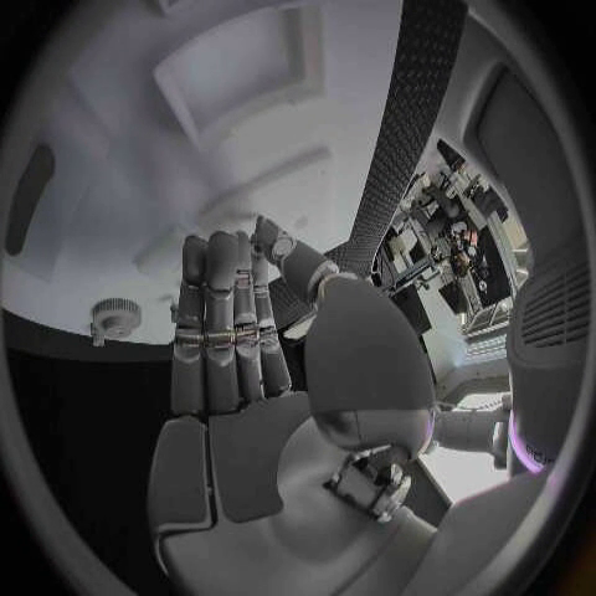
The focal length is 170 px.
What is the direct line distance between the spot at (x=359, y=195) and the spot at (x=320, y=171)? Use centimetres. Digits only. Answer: 7.7
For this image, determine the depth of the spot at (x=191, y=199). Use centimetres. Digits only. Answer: 9.4
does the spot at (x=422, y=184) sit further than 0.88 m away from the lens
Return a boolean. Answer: true
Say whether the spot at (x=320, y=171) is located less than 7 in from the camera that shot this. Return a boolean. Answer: true
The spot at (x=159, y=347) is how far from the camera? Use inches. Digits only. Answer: 10.7
